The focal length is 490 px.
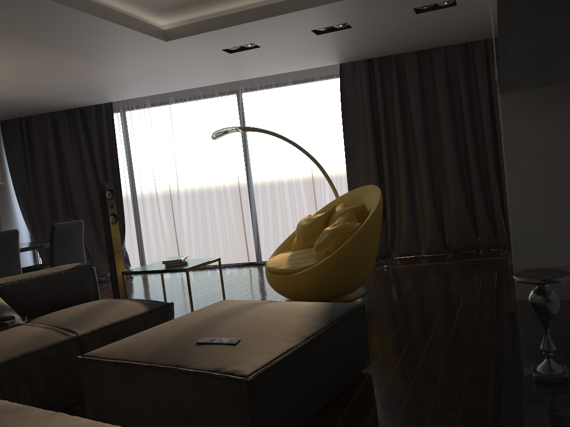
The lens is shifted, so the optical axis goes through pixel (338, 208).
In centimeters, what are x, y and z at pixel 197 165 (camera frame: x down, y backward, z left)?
(-63, -711, 205)

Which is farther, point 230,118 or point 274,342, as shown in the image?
point 230,118

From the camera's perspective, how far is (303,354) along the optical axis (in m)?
2.17

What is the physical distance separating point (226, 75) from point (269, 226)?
2.12 metres

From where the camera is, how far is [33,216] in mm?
7554

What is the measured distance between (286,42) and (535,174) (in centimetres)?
311

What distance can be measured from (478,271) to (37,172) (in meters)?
6.67

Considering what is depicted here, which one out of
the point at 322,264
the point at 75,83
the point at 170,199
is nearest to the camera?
the point at 322,264

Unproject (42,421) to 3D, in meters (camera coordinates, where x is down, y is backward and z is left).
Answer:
(0.70, -1.60, 0.97)

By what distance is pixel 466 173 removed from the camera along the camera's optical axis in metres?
6.04

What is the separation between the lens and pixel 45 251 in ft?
24.4

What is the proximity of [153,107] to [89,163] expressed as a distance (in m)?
1.27

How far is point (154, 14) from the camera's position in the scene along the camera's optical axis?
4.26 m

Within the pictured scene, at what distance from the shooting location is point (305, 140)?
6.70m

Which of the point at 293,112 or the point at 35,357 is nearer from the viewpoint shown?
the point at 35,357

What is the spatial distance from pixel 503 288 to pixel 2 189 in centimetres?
739

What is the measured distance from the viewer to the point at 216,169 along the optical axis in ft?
23.0

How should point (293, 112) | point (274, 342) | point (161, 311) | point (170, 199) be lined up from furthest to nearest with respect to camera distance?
point (170, 199) > point (293, 112) > point (161, 311) > point (274, 342)

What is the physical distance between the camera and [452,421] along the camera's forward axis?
211cm

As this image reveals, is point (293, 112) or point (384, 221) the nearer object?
point (384, 221)

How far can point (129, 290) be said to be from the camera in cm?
609

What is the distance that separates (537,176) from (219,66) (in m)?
4.04

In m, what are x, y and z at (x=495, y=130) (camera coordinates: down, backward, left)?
(-0.94, -5.85, -1.88)
